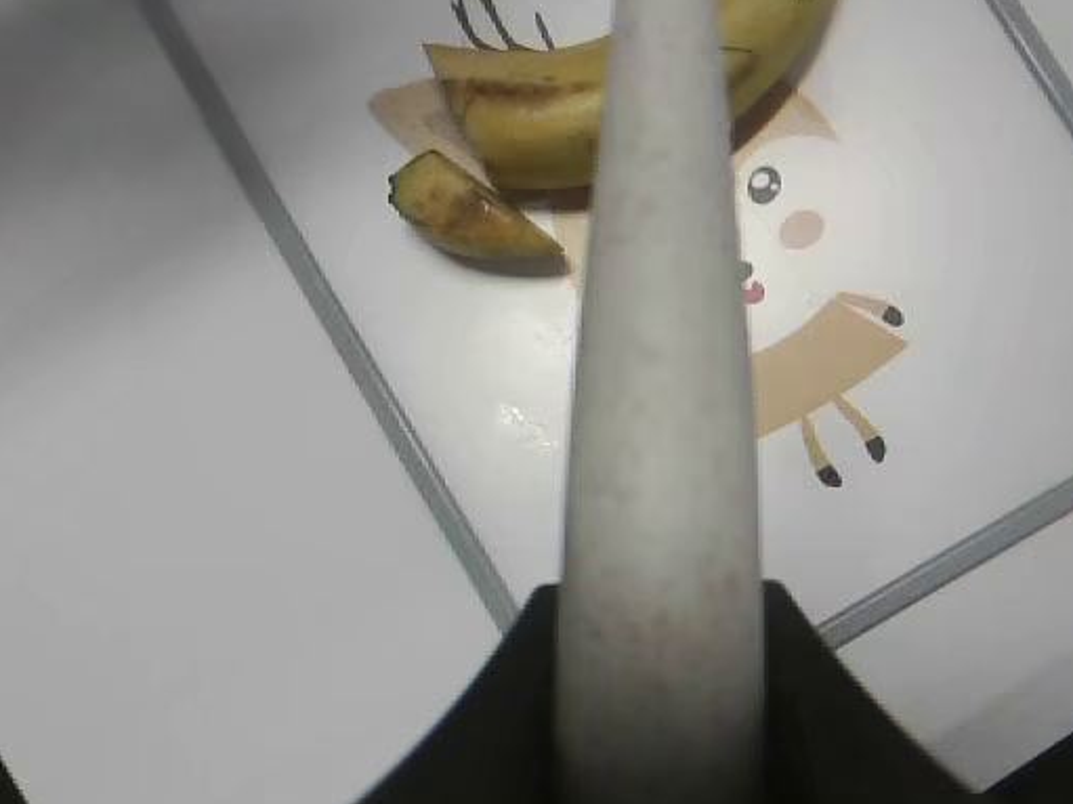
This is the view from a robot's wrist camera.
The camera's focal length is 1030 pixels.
Query: Please report the distance between the lens and the banana at <454, 208>.
(1) 24 in
(2) 5 in
(3) 11 in
(4) 50 in
Result: 3
Query: 2 in wide hole, the banana at <454, 208> pass or not
(1) No
(2) Yes
Result: 2
